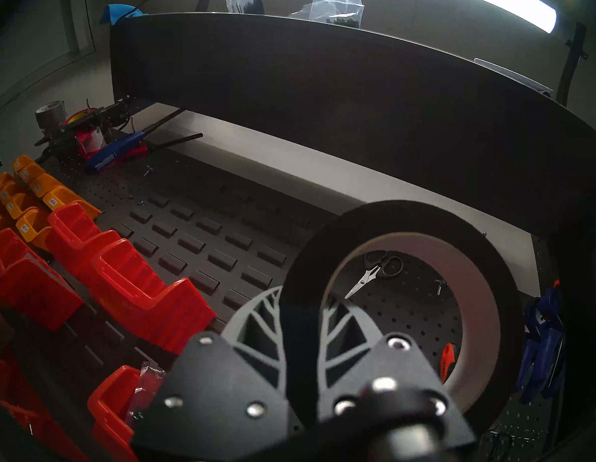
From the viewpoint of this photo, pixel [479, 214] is seven hundred three millimetres away.
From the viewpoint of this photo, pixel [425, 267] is four hundred fifty-one millimetres away.
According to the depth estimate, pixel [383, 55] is four hundred seventeen millimetres from the camera.
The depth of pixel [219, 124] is nine hundred fifty millimetres.
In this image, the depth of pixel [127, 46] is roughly six hundred forty-four millimetres.
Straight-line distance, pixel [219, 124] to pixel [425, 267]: nine hundred one millimetres.
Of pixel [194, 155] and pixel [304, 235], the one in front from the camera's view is pixel [304, 235].
